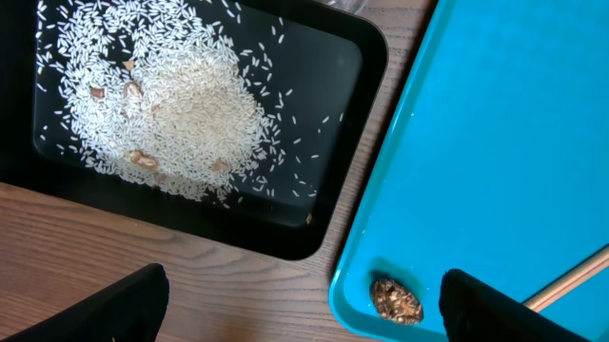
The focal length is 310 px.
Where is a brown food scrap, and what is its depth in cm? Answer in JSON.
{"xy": [398, 305], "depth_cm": 27.6}
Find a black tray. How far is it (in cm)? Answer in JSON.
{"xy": [333, 39], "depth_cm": 23.3}
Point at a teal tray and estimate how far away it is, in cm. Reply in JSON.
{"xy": [485, 204], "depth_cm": 27.5}
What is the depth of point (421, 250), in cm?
28.9
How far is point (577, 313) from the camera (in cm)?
30.9
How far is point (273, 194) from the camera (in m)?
0.273
